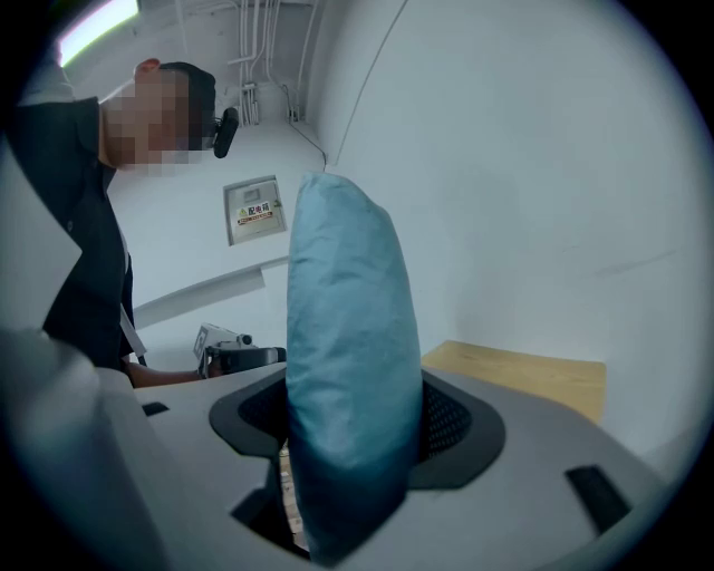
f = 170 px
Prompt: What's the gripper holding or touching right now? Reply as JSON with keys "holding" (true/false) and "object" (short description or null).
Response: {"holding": true, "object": "long, soft teal-blue fabric-like item"}

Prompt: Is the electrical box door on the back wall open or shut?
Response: Shut

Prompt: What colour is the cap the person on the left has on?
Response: Black or very dark

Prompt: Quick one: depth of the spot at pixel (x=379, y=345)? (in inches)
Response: 2.9 inches

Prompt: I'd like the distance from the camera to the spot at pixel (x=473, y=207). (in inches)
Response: 17.6 inches

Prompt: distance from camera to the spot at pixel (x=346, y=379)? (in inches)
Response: 2.6 inches

